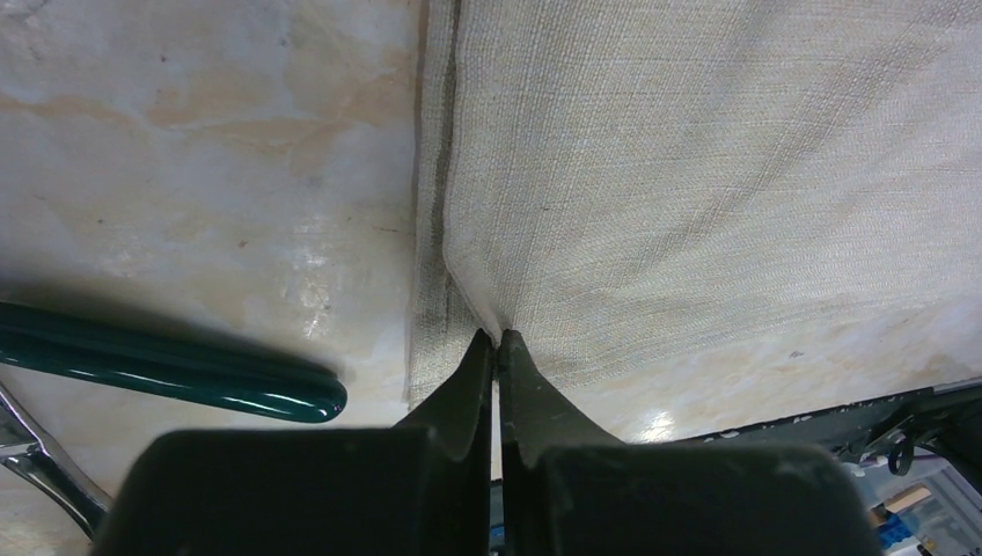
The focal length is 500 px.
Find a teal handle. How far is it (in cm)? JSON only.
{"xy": [66, 346], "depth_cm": 10.4}
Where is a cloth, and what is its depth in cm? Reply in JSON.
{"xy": [706, 190], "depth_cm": 14.1}
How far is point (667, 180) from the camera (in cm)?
13.4
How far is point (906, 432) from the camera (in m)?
0.405
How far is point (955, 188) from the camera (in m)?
0.181
